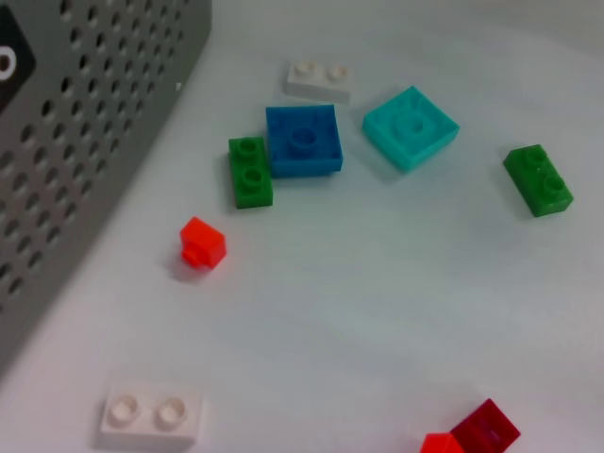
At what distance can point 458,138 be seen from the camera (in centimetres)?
27.3

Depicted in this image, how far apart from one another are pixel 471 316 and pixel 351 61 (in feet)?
0.468

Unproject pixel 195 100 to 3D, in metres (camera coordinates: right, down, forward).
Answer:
(-0.048, -0.062, 0.276)

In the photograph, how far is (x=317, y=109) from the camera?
263mm

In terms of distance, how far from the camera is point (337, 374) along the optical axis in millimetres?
215

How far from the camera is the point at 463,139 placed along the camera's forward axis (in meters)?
0.273

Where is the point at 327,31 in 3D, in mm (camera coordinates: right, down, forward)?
(17, -105, 304)

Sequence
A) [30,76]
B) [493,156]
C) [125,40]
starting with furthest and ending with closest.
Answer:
[493,156], [125,40], [30,76]

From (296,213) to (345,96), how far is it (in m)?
0.068

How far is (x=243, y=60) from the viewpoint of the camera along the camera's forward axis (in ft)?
0.952

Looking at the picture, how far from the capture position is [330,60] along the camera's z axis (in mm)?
293

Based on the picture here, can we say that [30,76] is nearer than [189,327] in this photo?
Yes

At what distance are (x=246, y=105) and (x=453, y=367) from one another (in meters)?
0.151

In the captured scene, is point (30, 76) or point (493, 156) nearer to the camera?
point (30, 76)

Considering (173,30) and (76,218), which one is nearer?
(76,218)

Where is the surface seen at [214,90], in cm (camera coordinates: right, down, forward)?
(-3.9, -6.8, 28.0)

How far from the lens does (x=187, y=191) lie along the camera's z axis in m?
0.251

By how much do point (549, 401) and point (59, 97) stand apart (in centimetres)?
19.8

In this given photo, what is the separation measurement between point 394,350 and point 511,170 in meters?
0.104

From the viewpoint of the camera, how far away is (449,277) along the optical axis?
23.7 centimetres

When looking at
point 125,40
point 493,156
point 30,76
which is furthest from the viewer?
point 493,156

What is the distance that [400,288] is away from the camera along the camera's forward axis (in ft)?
0.767

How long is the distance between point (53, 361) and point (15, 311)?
0.108 feet
